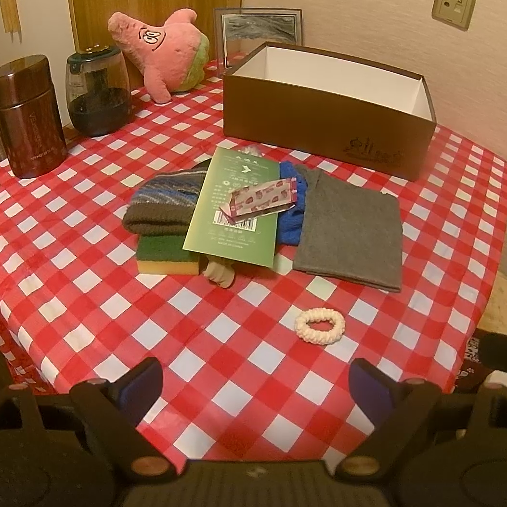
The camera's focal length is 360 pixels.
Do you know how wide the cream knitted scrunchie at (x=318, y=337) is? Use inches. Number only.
2.0

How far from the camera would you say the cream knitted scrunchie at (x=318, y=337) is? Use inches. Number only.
13.7

